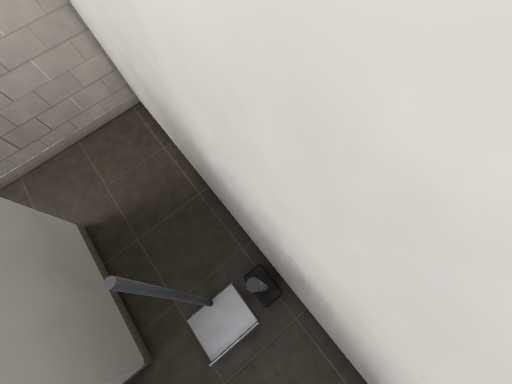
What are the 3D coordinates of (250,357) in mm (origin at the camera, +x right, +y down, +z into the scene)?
(-18, 537, 826)

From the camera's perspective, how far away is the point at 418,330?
146 millimetres

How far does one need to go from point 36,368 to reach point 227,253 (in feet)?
1.888

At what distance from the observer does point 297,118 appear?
106mm

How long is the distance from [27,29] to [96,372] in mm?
1071

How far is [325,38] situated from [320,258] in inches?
7.83

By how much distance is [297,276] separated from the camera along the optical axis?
48.6 centimetres

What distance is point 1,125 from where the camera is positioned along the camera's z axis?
3.262ft

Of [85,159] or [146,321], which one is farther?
[85,159]

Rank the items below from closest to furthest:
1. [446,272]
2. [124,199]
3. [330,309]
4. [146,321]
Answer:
[446,272]
[330,309]
[146,321]
[124,199]

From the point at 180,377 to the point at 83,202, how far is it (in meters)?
0.798

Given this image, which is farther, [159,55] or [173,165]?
[173,165]

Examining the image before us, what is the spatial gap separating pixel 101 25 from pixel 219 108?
50.9cm

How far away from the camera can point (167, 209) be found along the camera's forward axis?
1.054 metres

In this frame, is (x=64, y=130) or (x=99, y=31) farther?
(x=64, y=130)

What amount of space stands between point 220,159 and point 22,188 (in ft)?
4.251

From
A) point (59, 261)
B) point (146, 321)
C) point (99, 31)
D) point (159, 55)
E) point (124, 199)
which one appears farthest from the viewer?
point (124, 199)

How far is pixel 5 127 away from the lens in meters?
1.007

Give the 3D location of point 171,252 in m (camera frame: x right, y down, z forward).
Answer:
(-0.326, 0.233, 0.983)

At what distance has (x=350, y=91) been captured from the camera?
0.237ft

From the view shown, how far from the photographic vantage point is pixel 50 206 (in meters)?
1.108

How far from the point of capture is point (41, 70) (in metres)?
0.950

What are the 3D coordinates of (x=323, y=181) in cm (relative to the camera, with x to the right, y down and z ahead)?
(3.3, -0.5, 12.4)
